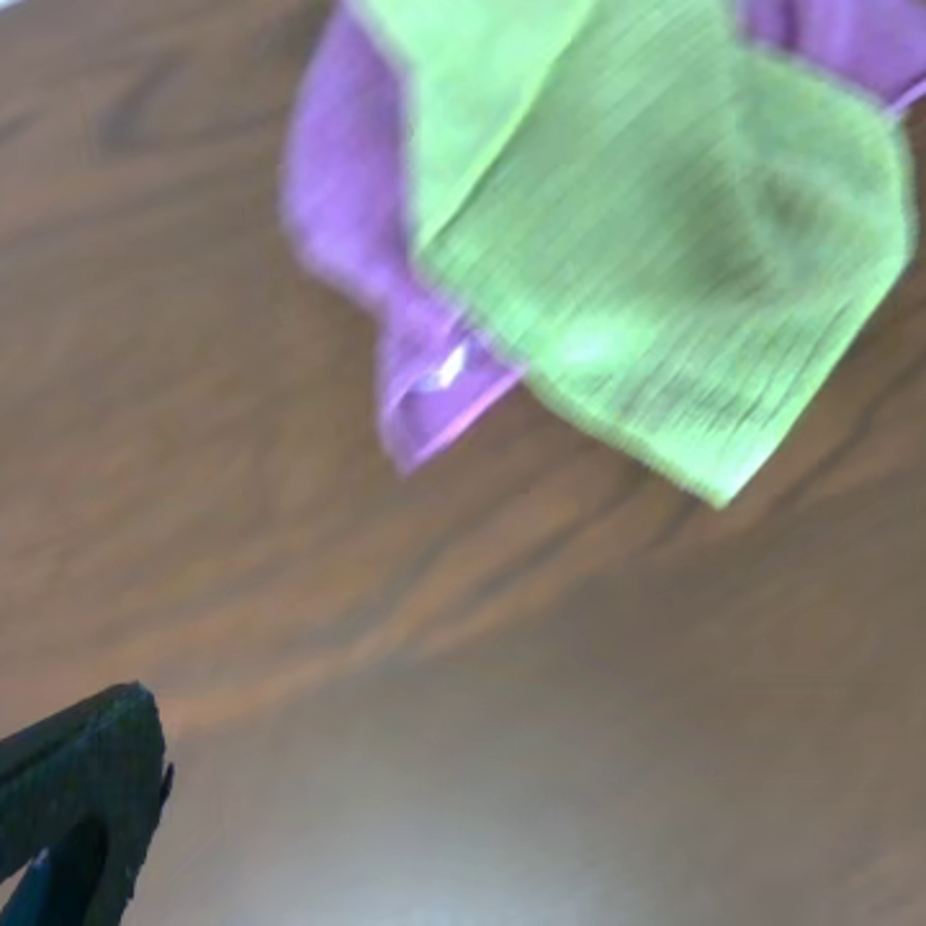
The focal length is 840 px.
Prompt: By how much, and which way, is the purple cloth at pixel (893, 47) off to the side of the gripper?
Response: 12.3 cm right

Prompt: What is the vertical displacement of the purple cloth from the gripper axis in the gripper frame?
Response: 8.3 cm up

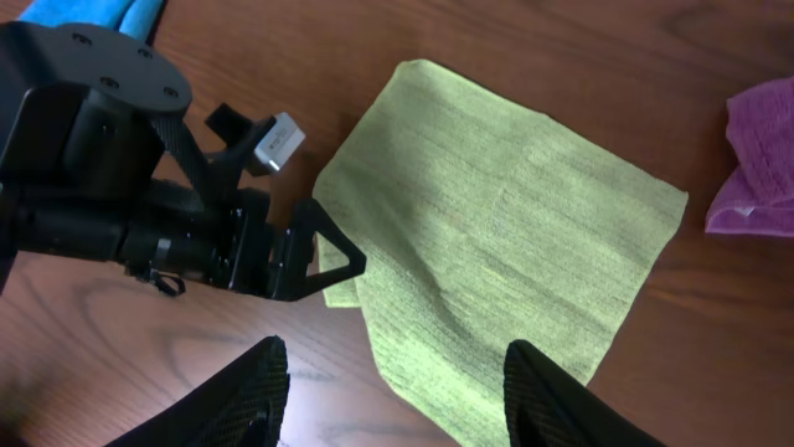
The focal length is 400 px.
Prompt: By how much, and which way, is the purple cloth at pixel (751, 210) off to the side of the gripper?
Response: 30.0 cm right

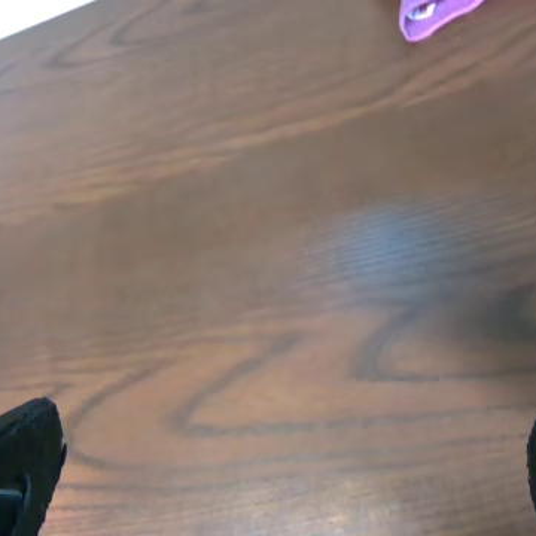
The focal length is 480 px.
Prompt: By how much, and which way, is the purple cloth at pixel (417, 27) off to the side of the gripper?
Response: 11.0 cm right

